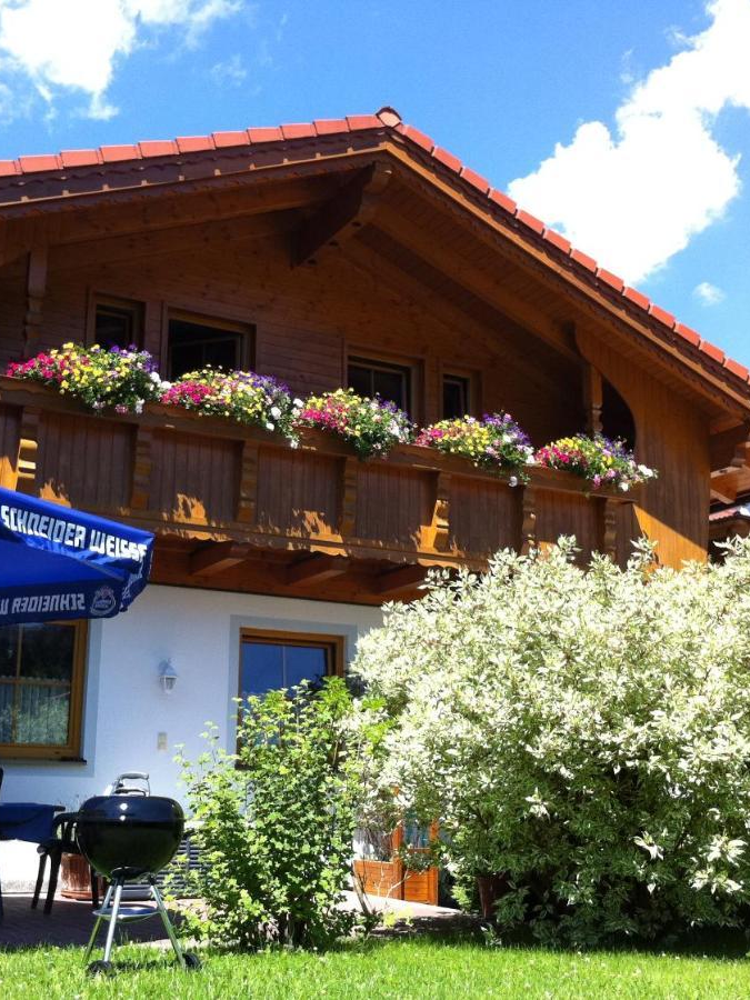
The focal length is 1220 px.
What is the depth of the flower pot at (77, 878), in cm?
923.4
